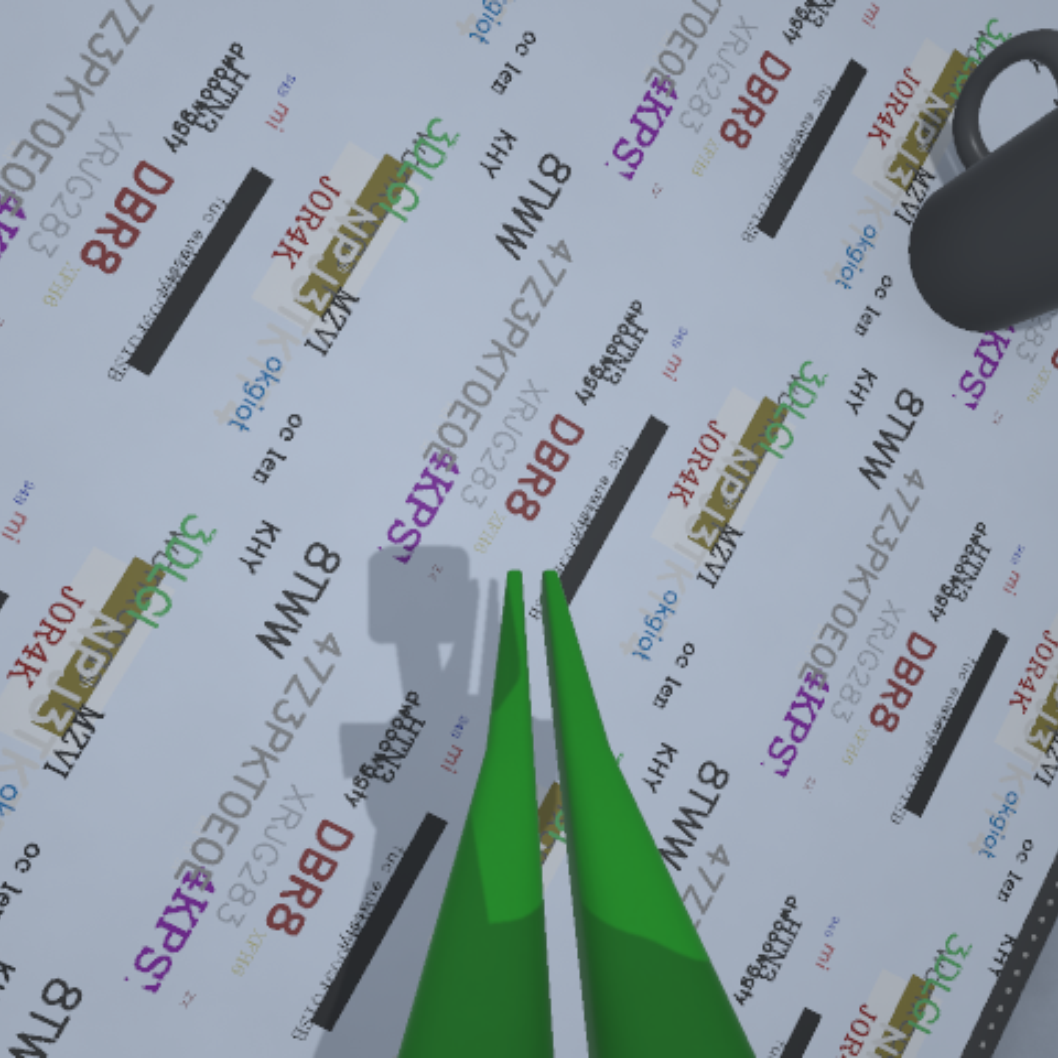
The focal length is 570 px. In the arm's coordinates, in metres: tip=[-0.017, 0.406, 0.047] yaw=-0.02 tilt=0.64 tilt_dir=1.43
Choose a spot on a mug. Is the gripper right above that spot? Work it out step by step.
Mug: pixel (1037, 199)
Spot straight below the gripper: (483, 559)
Gap right in the picture ≈ 0.218 m
Gap up in the picture ≈ 0.148 m
Picture right, in the arm's axes = (cos(yaw), sin(yaw)) = (cos(-0.02), sin(-0.02)) = (1.000, -0.020)
Picture up, in the arm's axes = (-sin(yaw), cos(yaw)) = (0.020, 1.000)
Move = gap right · picture right + gap up · picture up = 0.218 · (1.000, -0.020) + 0.148 · (0.020, 1.000) = (0.221, 0.144) m
New position = tip + move = (-0.017, 0.406) + (0.221, 0.144) = (0.204, 0.550) m
Distance to move = √(0.221² + 0.144²) = 0.264 m
Lined up (within 0.02 m)? 0.264 ≥ 0.02, so no
